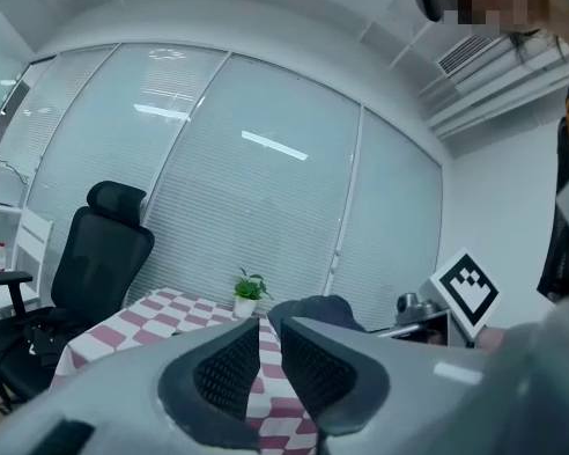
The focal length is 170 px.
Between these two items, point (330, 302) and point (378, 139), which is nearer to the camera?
point (330, 302)

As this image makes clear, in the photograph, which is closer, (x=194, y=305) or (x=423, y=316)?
(x=423, y=316)

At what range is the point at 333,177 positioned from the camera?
1088mm

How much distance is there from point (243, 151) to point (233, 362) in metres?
1.042

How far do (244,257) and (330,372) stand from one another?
0.871 metres

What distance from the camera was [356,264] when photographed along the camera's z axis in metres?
1.066

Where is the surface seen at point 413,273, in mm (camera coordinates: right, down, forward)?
(1041, 360, 1220)

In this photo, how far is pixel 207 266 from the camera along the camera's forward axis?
0.842 m

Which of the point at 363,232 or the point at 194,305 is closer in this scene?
the point at 194,305

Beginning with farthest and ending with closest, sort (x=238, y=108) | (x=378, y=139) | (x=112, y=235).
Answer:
(x=378, y=139)
(x=238, y=108)
(x=112, y=235)

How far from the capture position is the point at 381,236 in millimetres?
1145

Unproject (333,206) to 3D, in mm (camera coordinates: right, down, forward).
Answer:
(304, -129, 1065)

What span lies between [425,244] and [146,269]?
2.015m

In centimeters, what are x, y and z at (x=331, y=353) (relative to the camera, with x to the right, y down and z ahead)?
(2.1, 5.5, 6.5)

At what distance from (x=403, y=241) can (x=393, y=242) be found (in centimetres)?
11.0

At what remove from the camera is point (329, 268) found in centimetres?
101.6

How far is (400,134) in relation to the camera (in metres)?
1.361

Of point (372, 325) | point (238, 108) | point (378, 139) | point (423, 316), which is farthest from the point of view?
point (378, 139)

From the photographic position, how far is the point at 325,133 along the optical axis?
1.115 metres

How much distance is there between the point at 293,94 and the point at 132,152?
1.123 m

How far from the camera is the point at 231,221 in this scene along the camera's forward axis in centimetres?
89.9

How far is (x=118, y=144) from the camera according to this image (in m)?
0.735

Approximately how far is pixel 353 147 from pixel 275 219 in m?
0.781
